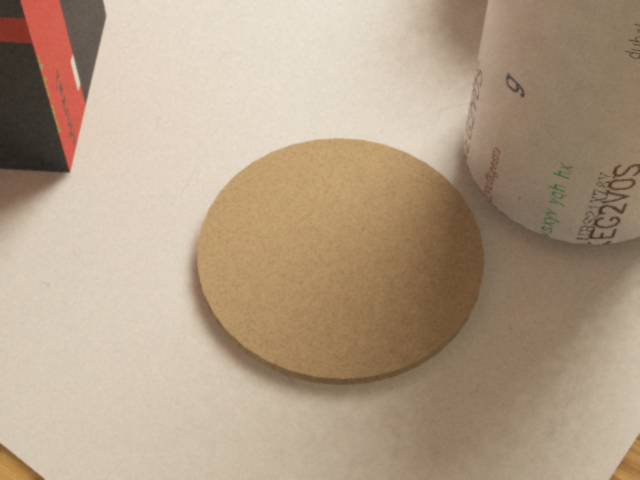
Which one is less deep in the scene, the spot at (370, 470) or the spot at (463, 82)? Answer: The spot at (370, 470).
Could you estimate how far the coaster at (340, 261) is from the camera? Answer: Approx. 340 millimeters.
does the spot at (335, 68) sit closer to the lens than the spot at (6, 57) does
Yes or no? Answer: No.
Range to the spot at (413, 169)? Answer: Approx. 359 millimeters.
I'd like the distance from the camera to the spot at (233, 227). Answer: Approx. 346 millimeters.
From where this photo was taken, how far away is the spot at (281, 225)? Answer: Approx. 347 millimeters.
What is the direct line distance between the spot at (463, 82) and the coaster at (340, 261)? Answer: Approx. 87 millimeters.
